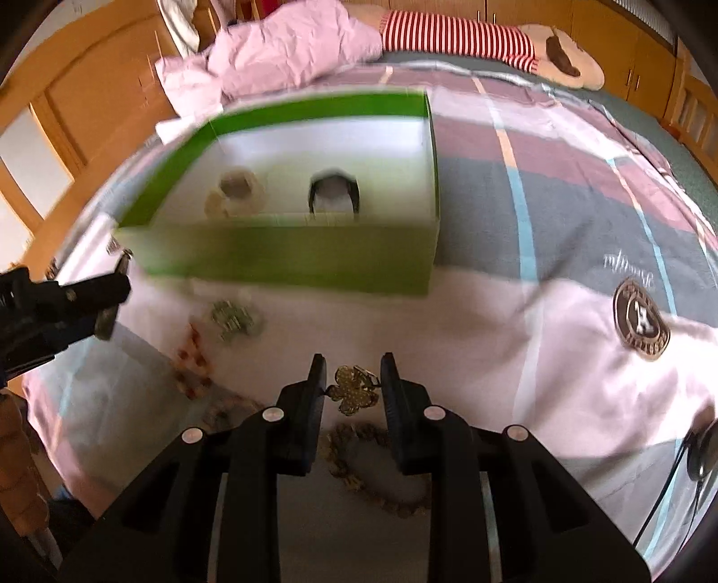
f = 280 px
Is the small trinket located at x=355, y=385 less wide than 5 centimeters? Yes
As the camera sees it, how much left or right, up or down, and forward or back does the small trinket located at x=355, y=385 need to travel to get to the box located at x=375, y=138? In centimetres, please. 2.3 centimeters to the right, 21.6 centimeters up and 16.1 centimeters forward
